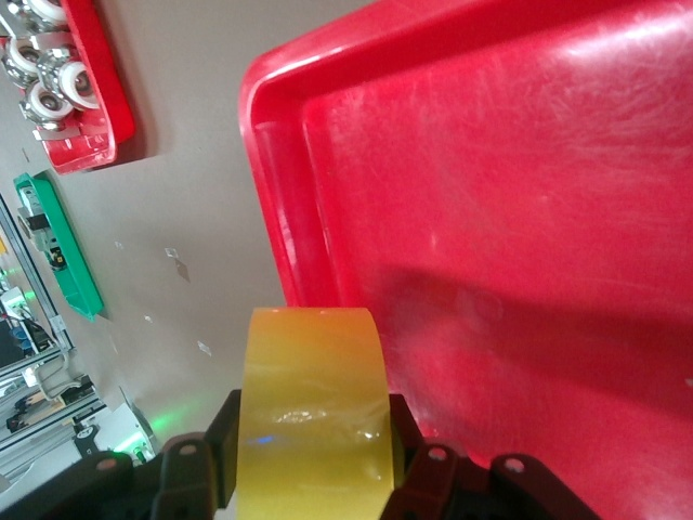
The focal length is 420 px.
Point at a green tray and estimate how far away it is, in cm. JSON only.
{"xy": [88, 306], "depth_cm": 88.4}
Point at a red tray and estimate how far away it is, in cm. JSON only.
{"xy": [472, 167], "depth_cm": 18.3}
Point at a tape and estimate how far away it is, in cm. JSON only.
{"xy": [314, 428], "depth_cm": 14.4}
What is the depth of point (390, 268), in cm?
24.3
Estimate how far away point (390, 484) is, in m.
0.142
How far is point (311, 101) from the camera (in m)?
0.236
